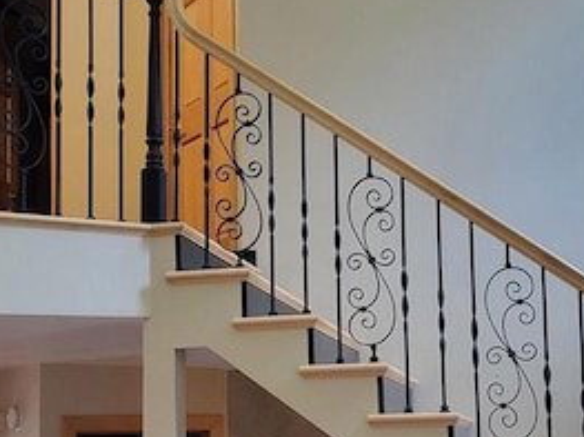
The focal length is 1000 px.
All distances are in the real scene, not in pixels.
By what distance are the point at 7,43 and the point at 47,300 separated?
452 centimetres

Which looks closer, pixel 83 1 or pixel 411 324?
pixel 411 324

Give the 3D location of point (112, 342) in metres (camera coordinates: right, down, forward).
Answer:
(-0.77, 0.54, 4.33)

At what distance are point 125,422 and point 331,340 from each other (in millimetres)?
1928

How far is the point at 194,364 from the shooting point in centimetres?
491

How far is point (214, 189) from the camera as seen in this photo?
540cm

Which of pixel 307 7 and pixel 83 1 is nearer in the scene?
pixel 307 7

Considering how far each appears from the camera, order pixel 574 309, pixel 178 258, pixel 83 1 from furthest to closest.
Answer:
pixel 83 1, pixel 574 309, pixel 178 258

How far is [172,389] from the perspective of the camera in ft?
12.2

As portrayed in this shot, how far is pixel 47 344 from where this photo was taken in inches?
172

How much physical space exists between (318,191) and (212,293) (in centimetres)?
139

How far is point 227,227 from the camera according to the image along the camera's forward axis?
517cm

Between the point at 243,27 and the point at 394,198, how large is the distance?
1187mm

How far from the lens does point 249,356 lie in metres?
3.66

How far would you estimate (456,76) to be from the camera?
194 inches

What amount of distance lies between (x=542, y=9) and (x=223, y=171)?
1779 millimetres

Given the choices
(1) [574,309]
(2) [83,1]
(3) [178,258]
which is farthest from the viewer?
(2) [83,1]

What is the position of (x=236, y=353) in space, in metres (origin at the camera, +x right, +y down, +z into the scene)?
(-0.20, 0.50, 3.68)

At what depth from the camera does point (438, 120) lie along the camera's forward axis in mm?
4911

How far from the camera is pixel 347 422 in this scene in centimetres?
354

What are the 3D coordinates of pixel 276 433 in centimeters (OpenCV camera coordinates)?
(-8, 106, 486)

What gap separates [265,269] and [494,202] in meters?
1.16

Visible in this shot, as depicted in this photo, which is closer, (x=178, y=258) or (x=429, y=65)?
(x=178, y=258)
